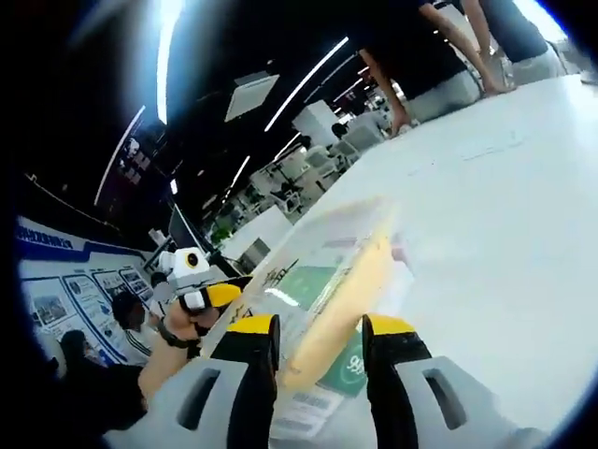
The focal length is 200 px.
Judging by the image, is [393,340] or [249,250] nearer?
[393,340]

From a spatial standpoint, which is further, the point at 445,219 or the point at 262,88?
the point at 262,88

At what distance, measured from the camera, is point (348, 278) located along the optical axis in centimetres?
12.3

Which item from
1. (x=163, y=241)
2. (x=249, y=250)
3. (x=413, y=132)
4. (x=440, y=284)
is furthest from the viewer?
(x=163, y=241)

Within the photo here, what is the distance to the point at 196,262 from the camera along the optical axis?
11.29 inches

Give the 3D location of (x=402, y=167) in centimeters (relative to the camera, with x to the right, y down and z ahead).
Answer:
(22.0, -15.8, 47.8)

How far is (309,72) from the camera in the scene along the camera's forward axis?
10.817ft

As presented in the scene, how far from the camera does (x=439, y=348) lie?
114 millimetres

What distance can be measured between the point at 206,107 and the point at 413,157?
10.740ft

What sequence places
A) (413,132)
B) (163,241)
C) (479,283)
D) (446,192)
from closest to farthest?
1. (479,283)
2. (446,192)
3. (413,132)
4. (163,241)

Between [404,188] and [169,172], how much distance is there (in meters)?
0.867

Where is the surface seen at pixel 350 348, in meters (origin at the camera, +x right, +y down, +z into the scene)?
(0.023, 0.087, 0.123)

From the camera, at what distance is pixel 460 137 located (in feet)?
1.213

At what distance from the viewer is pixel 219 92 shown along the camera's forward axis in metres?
2.249

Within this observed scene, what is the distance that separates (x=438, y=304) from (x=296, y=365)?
0.134 m

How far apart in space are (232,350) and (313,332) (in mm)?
50

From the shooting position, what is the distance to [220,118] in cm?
291.9

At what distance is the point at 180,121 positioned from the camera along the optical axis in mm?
2153

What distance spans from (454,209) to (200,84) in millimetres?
3085

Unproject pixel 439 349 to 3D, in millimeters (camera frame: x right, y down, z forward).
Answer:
(95, 96, 113)

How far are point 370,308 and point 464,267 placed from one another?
11.1 cm

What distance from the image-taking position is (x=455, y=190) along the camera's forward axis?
25.2 centimetres

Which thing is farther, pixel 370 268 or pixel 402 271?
pixel 402 271
